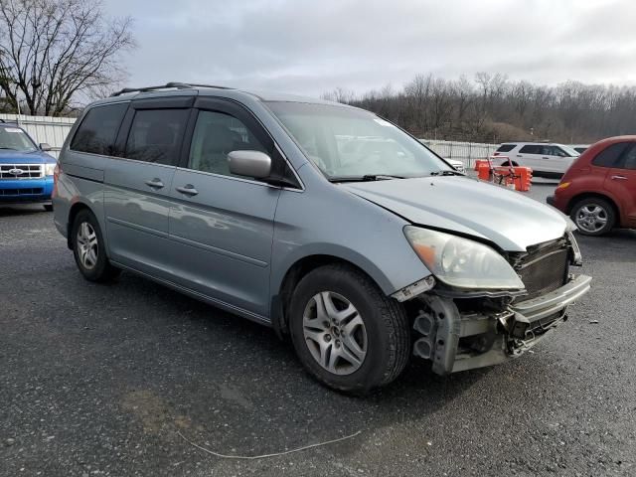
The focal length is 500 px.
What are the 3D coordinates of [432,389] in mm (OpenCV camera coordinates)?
(693, 909, 3047)

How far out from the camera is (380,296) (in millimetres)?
2678

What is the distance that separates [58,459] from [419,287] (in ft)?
6.14

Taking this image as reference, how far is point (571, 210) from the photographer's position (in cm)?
859

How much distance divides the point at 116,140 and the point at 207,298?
189cm

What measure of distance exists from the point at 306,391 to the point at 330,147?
5.24ft

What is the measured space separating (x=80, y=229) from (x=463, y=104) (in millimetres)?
80618

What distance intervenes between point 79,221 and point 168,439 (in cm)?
321

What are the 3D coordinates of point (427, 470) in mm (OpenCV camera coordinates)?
(502, 1060, 2305)

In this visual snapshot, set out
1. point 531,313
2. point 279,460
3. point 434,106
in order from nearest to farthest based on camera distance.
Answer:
point 279,460 < point 531,313 < point 434,106

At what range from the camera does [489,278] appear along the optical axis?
255cm

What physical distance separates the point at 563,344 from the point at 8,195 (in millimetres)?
9405

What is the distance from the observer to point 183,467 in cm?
229

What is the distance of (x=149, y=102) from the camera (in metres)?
4.27

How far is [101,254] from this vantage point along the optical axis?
4.76 meters

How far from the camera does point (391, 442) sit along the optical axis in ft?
8.22

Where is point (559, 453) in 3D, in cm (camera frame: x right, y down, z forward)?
(118, 105, 245)

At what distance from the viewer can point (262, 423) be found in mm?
2637

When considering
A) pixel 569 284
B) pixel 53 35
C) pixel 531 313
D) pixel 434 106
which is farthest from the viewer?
pixel 434 106

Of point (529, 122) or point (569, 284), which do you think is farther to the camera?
point (529, 122)

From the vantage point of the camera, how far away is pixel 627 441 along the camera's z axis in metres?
2.56

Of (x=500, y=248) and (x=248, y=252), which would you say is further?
(x=248, y=252)

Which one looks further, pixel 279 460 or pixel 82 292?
pixel 82 292
